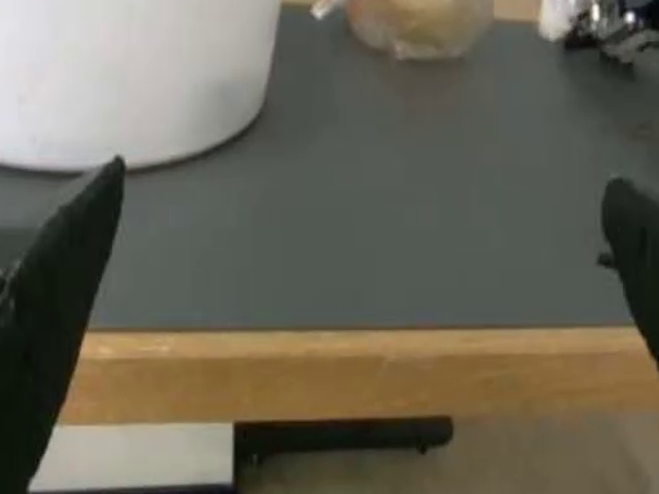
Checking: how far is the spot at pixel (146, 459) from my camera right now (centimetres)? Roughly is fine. about 112 centimetres
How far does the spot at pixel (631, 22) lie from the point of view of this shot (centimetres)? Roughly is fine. about 44 centimetres
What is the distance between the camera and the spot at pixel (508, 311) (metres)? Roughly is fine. about 0.24 metres
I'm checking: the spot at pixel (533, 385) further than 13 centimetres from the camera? yes
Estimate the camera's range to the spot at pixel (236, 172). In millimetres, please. about 299 millimetres
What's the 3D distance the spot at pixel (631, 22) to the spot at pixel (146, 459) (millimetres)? about 957 millimetres
